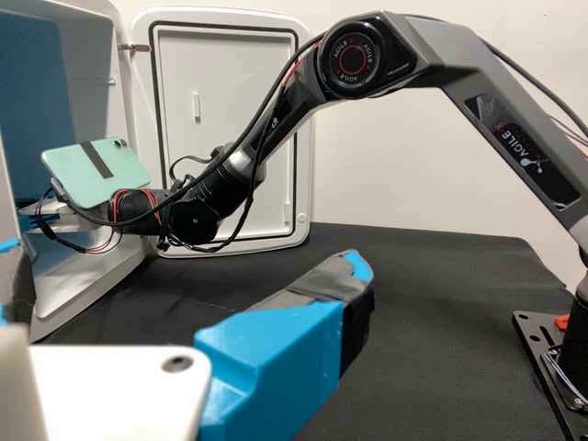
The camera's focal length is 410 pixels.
Q: Distance to the surface at (127, 244) exceeds distance to the incubator at (93, 55) by how much?
[1] 4 cm
[2] 3 cm
[3] 6 cm
[4] 8 cm
A: 4
Q: Need the farther of the surface at (537, 379) and the surface at (443, 182) from the camera.
[1] the surface at (537, 379)
[2] the surface at (443, 182)
A: 2
Q: Is it the surface at (333, 217) or the surface at (221, 100) that's closer to the camera?
[1] the surface at (333, 217)
[2] the surface at (221, 100)
A: 2
Q: How far back from the lens is the surface at (322, 197)?
[1] 48 cm
[2] 18 cm
[3] 30 cm
[4] 79 cm
A: 4
